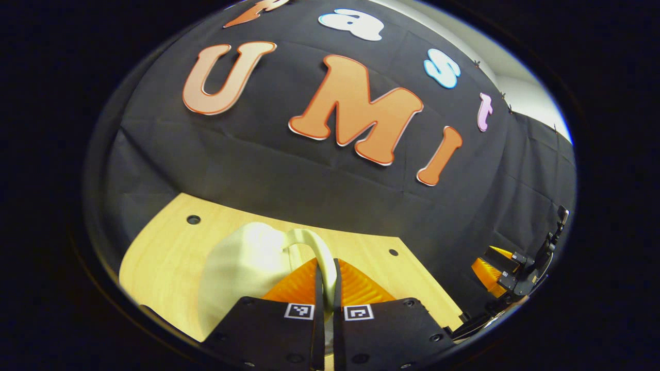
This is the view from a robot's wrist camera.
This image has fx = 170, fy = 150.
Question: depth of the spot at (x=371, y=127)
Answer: around 488 millimetres

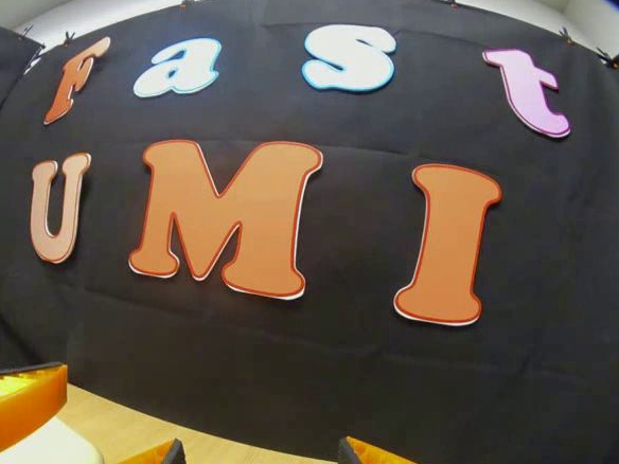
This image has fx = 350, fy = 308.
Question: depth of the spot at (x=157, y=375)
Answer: around 594 millimetres

